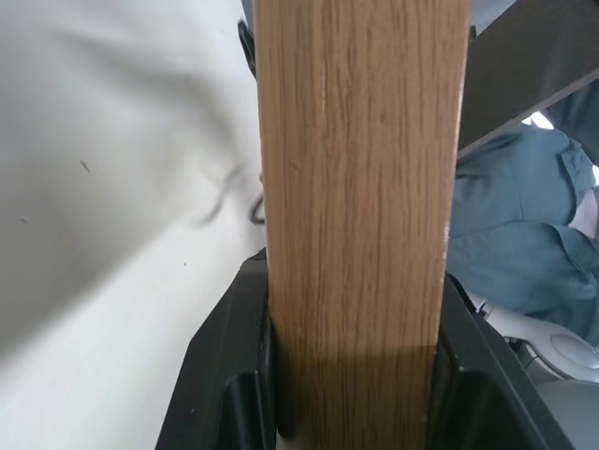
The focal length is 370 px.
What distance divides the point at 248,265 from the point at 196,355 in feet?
0.08

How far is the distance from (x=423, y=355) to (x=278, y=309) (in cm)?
2.6

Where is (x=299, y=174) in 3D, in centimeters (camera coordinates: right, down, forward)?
(0.0, -0.8, 5.7)

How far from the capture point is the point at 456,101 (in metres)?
0.06

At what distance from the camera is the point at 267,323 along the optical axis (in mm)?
65

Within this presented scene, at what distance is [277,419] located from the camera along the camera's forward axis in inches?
2.78

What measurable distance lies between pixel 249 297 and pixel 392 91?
0.144 ft

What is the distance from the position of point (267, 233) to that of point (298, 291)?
0.01m

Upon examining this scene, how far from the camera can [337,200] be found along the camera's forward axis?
0.06 metres

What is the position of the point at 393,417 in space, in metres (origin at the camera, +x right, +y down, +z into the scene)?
(0.017, 0.034, 0.065)

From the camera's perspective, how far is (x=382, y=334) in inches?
2.40

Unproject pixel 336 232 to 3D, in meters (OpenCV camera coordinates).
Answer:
(0.006, 0.001, 0.058)

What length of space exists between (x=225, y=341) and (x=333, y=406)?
22mm

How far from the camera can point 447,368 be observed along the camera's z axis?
0.195 feet

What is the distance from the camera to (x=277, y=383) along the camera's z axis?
0.07 meters

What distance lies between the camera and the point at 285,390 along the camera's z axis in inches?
2.64

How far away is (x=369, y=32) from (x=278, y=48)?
14mm

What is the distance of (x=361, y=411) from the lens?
65mm
